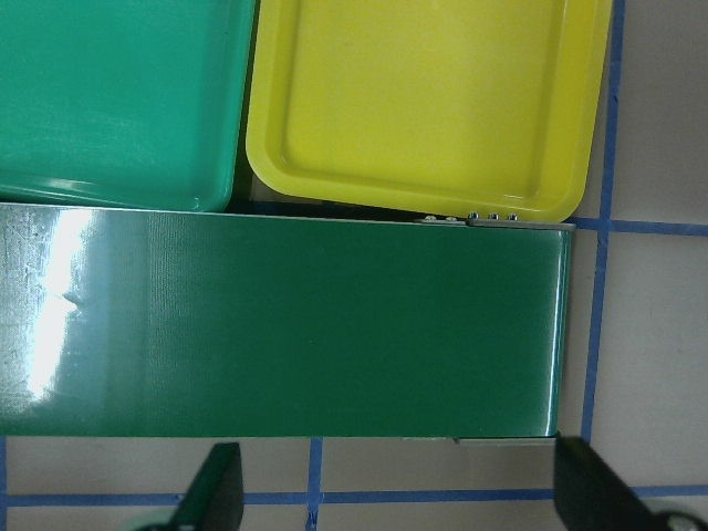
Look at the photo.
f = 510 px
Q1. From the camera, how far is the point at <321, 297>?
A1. 34.5cm

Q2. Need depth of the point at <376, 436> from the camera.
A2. 35.3cm

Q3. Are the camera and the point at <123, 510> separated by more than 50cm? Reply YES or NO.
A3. NO

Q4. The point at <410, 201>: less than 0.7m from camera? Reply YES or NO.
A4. YES

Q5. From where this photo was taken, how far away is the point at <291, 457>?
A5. 42.2cm

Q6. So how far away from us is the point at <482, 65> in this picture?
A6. 41.4cm

